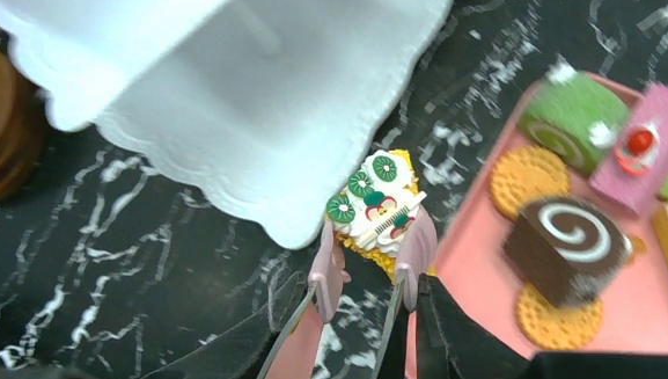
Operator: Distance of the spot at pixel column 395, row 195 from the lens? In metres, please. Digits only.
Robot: 0.205
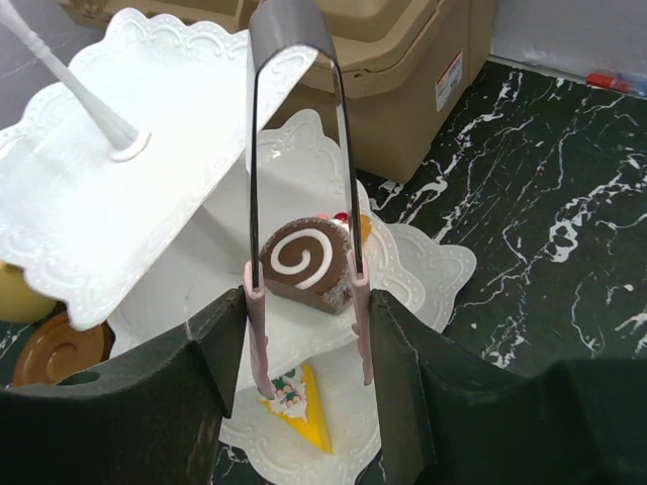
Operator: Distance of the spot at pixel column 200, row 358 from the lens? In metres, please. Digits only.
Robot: 0.094
